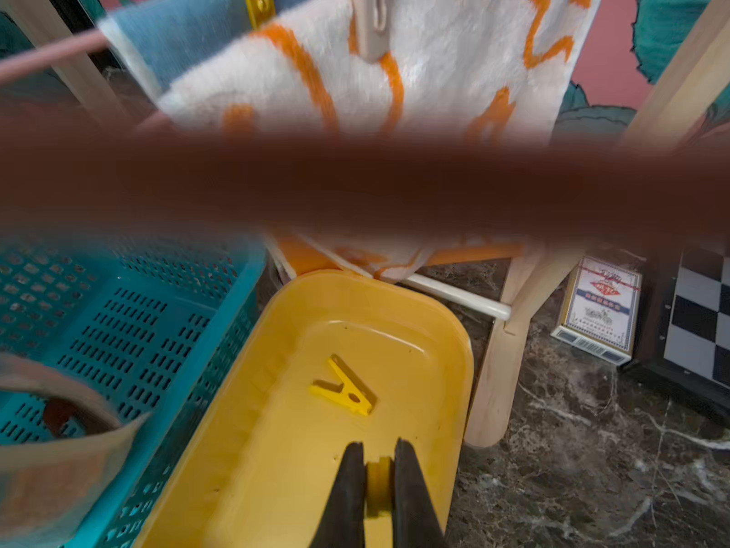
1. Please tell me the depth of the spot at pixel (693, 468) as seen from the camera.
The spot at pixel (693, 468) sits about 22.1cm away.
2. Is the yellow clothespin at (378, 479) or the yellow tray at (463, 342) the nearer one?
That would be the yellow clothespin.
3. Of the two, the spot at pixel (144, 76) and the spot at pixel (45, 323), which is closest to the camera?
The spot at pixel (144, 76) is the nearer one.
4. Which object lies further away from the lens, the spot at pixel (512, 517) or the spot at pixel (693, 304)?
The spot at pixel (693, 304) sits farther back.
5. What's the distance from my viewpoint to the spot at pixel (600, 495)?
I'd estimate 21.9cm.
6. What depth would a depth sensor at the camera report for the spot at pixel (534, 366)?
Estimated at 26.9cm.
